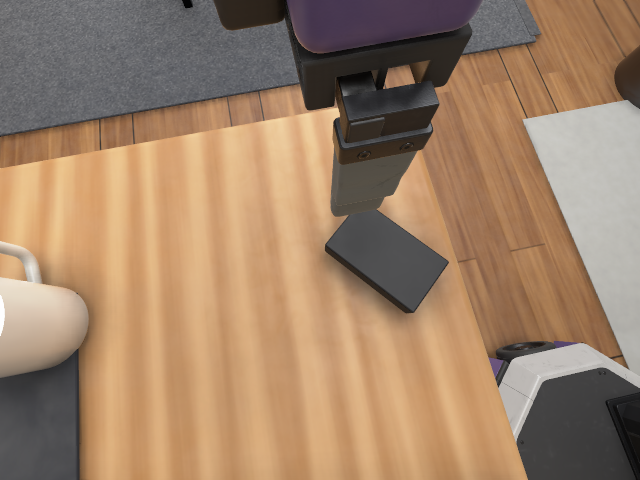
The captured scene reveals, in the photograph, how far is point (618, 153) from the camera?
120.1cm

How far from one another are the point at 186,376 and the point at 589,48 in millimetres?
1911

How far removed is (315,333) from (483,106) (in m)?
1.325

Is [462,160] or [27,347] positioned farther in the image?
[462,160]

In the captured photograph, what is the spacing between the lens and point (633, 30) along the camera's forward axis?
1364 mm

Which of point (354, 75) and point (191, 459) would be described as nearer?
point (354, 75)

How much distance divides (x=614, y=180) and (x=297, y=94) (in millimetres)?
1264

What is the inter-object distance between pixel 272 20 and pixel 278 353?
287mm

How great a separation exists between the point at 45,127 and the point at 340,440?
1.590m

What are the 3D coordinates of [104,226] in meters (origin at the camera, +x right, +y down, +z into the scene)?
(-0.244, -0.015, 0.353)

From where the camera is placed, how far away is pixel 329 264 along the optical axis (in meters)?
0.341

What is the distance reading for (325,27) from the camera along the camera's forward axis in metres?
0.074

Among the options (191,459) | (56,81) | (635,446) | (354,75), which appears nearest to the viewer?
(354,75)

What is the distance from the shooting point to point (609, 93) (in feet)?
4.206

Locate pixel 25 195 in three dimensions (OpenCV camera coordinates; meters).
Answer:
(-0.343, -0.052, 0.363)

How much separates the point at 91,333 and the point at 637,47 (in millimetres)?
1963

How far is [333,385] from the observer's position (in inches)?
12.20

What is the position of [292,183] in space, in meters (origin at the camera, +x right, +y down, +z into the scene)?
(-0.032, -0.066, 0.366)

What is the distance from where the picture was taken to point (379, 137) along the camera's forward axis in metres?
0.101

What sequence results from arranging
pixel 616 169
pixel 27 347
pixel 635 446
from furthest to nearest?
1. pixel 616 169
2. pixel 635 446
3. pixel 27 347

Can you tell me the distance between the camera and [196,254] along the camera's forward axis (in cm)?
34.4

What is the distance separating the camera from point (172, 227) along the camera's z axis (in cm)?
35.2

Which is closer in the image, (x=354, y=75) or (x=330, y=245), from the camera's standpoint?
(x=354, y=75)
